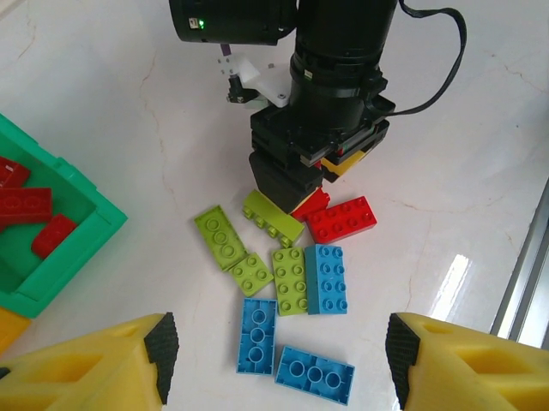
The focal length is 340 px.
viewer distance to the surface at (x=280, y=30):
19.0 centimetres.
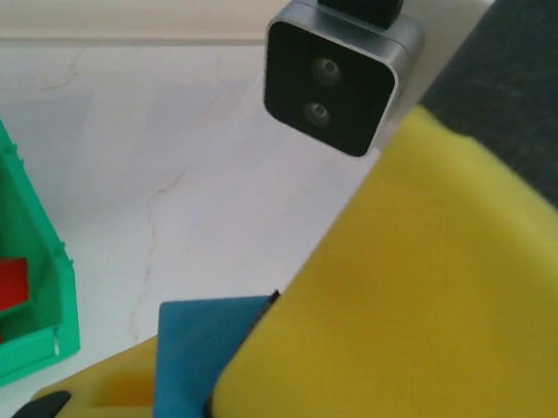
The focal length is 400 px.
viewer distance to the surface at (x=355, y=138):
13.4 centimetres.
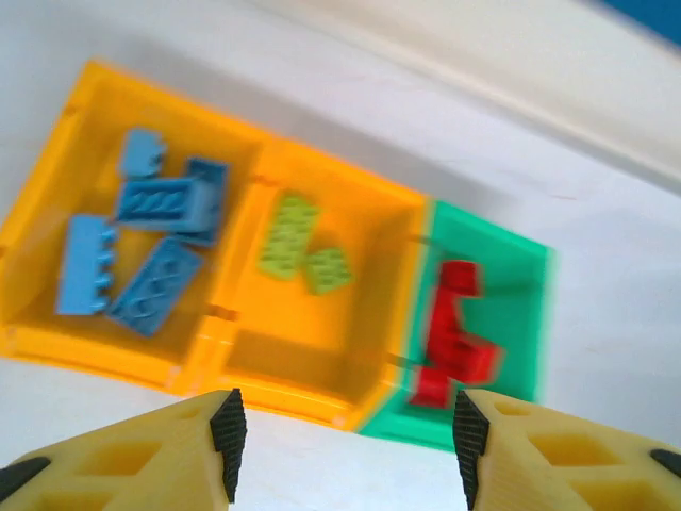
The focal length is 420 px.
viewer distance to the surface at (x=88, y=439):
6.9 centimetres.
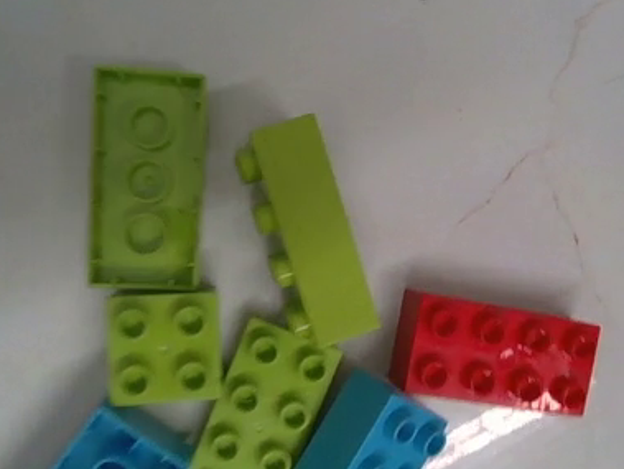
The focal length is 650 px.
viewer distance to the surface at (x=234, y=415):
19.9 centimetres.
